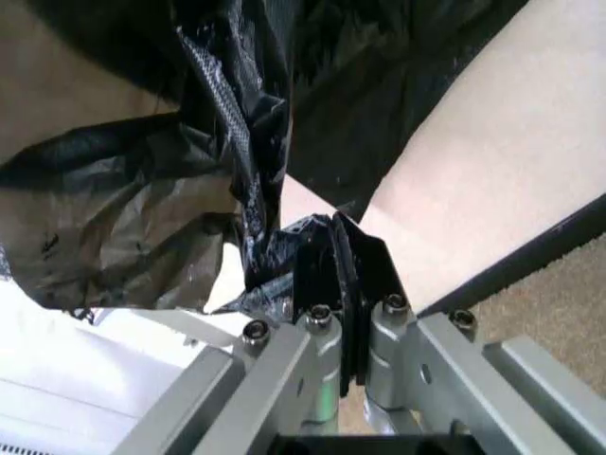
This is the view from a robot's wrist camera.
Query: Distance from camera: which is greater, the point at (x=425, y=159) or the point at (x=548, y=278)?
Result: point at (x=548, y=278)
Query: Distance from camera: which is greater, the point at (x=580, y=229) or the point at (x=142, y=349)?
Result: point at (x=142, y=349)
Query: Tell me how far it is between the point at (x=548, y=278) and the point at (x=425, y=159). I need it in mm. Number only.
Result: 268
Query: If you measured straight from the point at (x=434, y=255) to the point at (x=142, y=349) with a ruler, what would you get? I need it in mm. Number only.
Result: 1042
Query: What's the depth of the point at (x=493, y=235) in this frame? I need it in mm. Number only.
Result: 441
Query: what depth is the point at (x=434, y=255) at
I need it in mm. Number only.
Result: 475
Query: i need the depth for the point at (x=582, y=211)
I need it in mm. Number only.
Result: 406
